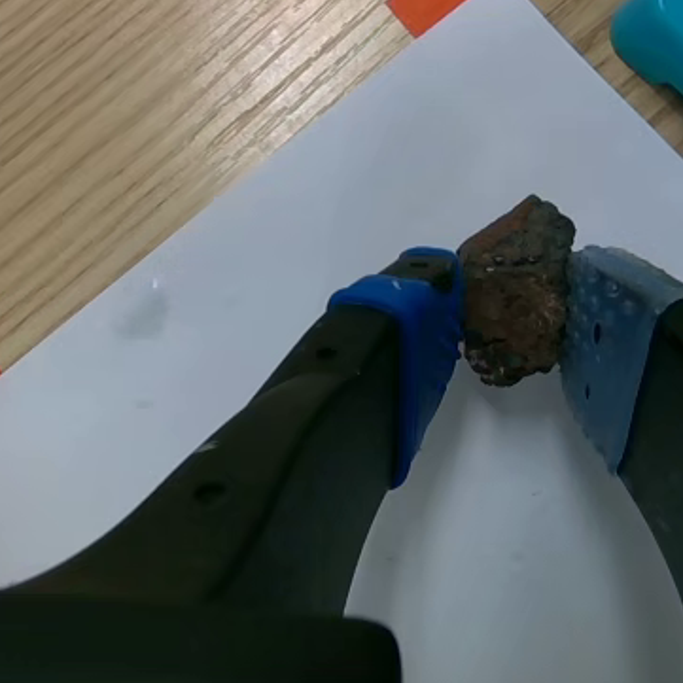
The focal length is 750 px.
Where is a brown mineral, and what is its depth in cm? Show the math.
Position in the image: (513, 292)
Endpoints: (464, 286), (566, 296)
Size in the image = √((566 − 464)² + (296 − 286)²) = 102 px
True size ≈ 1.8 cm
Distance from the camera = focal length × true size ÷ size in the image = 750 × 1.8 ÷ 102 = 13.2 cm
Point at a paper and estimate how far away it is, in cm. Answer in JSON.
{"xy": [195, 371], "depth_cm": 13.0}
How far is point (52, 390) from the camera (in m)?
0.128
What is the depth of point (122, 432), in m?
0.128
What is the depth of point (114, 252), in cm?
13.3
